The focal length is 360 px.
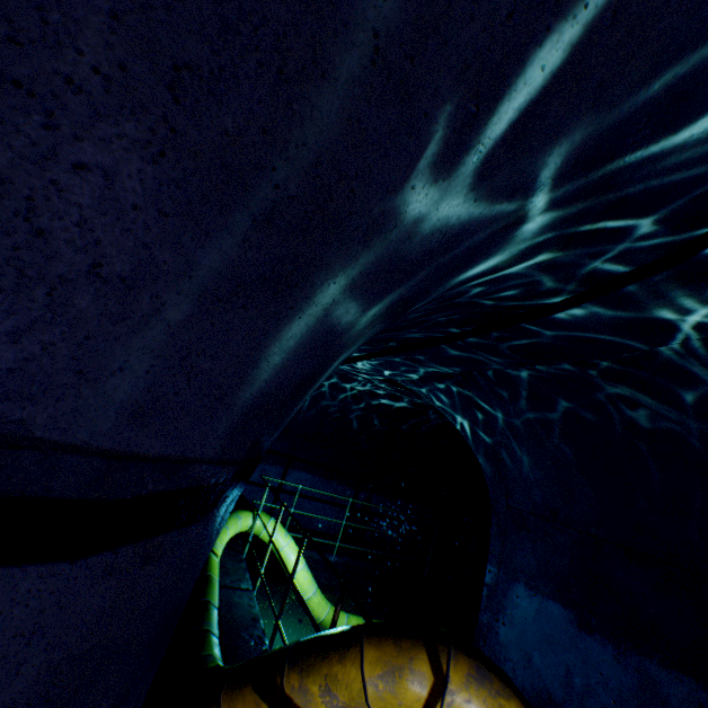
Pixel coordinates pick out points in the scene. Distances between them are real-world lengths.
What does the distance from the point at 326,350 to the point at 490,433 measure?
5.22 m

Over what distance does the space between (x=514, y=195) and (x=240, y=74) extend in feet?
3.03

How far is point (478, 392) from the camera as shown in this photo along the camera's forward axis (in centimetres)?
540

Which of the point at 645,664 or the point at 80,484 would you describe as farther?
the point at 645,664

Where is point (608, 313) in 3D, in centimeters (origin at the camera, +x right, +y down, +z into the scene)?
(175, -27, 248)

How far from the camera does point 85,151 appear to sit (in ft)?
1.60

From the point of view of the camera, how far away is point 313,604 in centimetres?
643

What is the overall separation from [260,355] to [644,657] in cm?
515

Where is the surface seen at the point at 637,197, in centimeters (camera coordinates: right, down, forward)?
(114, -63, 145)

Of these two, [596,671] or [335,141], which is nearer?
[335,141]

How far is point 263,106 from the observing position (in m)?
0.58

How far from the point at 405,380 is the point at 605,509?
350 cm

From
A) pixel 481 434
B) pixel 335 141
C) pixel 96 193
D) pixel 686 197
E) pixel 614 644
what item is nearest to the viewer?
pixel 96 193

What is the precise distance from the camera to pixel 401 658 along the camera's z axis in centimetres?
199

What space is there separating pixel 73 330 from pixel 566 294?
285 cm

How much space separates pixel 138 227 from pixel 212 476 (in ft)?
2.35

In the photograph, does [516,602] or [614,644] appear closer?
[614,644]

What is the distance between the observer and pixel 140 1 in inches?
17.5

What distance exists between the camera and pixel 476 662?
199 centimetres

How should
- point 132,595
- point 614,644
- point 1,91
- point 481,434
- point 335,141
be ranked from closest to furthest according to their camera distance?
point 1,91 → point 335,141 → point 132,595 → point 614,644 → point 481,434

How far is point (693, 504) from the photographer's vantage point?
343cm

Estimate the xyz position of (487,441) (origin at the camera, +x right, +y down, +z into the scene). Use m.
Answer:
(2.16, 1.42, 5.84)

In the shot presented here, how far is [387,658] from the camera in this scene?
6.56 ft
